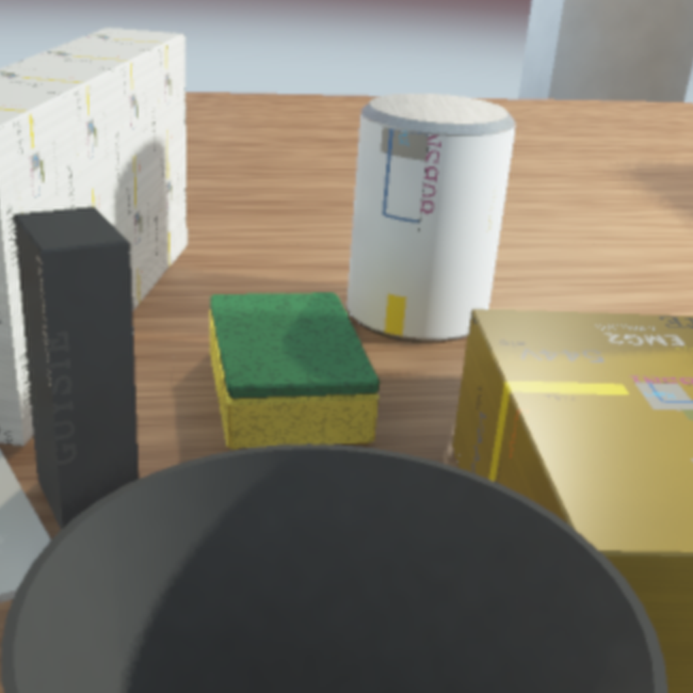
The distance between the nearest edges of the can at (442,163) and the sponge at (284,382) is 2.6 centimeters.
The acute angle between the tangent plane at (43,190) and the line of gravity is 0°.
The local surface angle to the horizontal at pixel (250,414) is 88°.
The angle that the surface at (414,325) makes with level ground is 90°.
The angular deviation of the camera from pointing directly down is 65°.
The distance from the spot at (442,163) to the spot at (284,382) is 13.7 centimeters.
